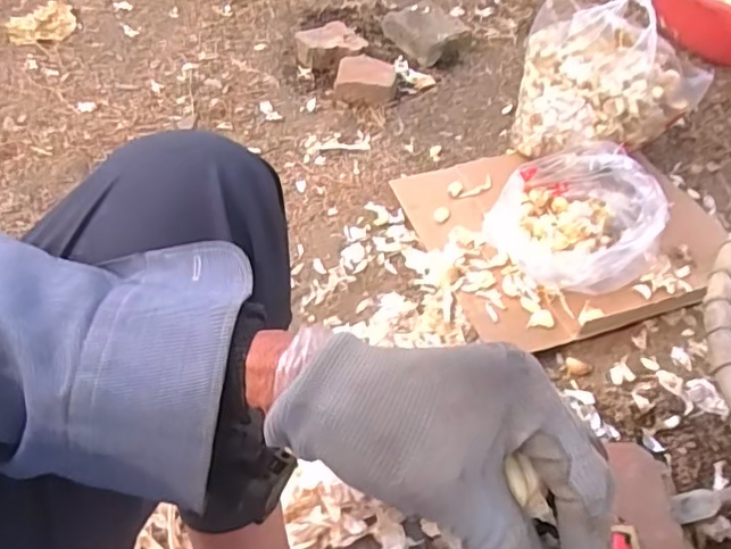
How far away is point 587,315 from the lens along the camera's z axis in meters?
0.93

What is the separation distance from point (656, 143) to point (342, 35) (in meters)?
0.67

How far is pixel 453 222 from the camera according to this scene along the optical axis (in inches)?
41.94

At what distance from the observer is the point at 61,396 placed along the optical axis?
0.25m

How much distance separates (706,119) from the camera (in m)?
1.32

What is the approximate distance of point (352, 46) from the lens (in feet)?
4.29

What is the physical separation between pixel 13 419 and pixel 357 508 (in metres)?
0.47

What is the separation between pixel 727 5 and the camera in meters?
1.34

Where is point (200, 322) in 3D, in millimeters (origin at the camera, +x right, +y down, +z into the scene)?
(-71, 21, 276)

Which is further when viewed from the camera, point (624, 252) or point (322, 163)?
point (322, 163)

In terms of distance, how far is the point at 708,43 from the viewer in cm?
142.0

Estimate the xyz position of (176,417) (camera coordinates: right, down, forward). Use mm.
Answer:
(-77, 58, 261)

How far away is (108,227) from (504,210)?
2.501ft

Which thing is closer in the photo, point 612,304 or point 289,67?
point 612,304

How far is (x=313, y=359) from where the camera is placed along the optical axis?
267 mm

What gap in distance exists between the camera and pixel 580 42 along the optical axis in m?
1.10

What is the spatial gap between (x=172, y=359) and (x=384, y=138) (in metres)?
0.98

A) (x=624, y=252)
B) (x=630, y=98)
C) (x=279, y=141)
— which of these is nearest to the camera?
(x=624, y=252)

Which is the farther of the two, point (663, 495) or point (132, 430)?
point (663, 495)

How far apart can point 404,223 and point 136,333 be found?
31.87 inches

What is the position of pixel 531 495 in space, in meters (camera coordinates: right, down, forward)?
(0.068, 0.091, 0.271)

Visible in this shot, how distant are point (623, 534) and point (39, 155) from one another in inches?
41.68

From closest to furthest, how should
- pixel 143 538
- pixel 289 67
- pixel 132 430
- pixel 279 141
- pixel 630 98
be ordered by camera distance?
pixel 132 430 → pixel 143 538 → pixel 630 98 → pixel 279 141 → pixel 289 67
